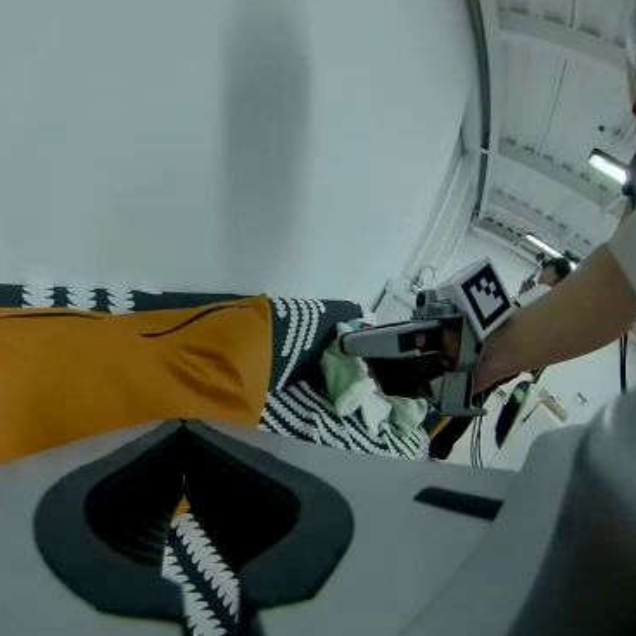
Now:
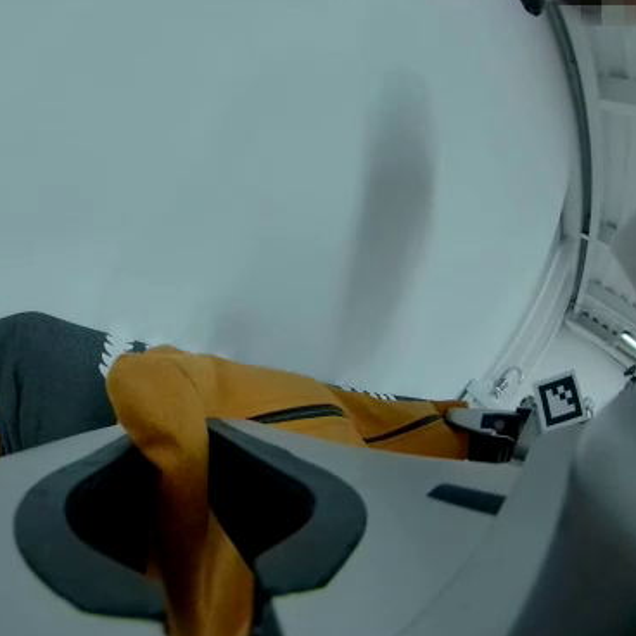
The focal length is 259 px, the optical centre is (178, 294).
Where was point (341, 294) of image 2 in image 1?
[252, 207]
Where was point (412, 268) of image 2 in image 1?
[317, 177]
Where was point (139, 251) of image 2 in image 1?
[37, 190]
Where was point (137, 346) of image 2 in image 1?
[58, 292]
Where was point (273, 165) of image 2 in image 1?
[166, 81]
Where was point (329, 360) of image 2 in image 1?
[252, 273]
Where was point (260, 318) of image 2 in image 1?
[177, 241]
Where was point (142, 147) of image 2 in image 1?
[23, 78]
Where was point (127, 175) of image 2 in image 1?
[10, 110]
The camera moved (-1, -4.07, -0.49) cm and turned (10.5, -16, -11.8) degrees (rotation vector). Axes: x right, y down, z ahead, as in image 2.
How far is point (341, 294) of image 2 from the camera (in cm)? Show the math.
In image 1: (252, 207)
Lens distortion: too large to triangulate
Estimated depth ≈ 47.4 cm
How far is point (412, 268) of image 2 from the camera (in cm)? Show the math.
In image 1: (317, 177)
Lens distortion: too large to triangulate
Estimated depth ≈ 48.3 cm
